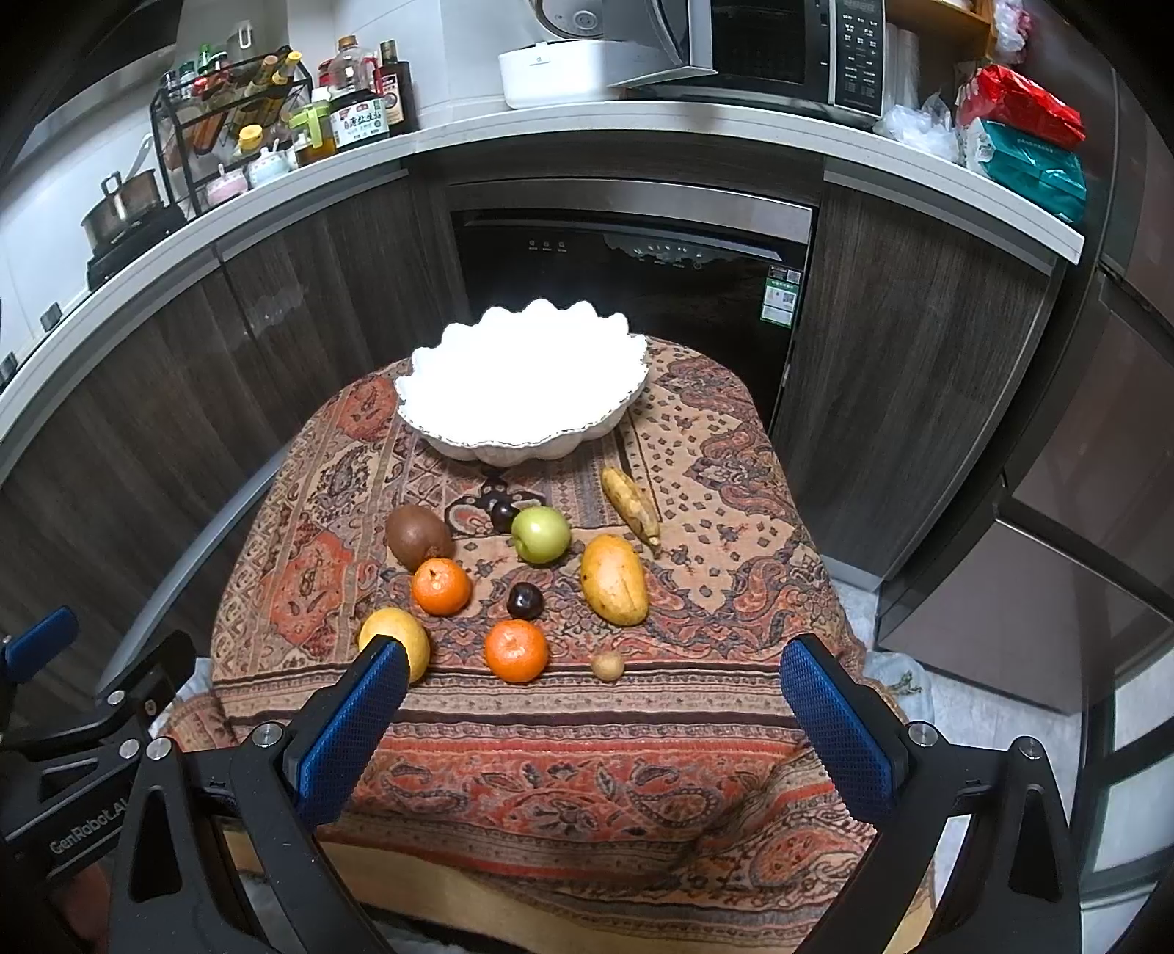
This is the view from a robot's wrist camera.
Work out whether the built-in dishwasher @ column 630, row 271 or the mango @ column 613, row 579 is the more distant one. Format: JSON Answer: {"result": "built-in dishwasher"}
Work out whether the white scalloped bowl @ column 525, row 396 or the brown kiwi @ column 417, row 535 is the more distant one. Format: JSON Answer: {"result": "white scalloped bowl"}
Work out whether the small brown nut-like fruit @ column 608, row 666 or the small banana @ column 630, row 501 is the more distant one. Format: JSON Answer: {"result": "small banana"}
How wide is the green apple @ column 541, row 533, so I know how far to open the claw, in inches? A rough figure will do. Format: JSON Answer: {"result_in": 2}
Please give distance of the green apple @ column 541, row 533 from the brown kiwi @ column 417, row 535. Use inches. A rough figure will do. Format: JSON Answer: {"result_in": 4}
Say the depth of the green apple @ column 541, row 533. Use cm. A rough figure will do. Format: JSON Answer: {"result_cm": 36}
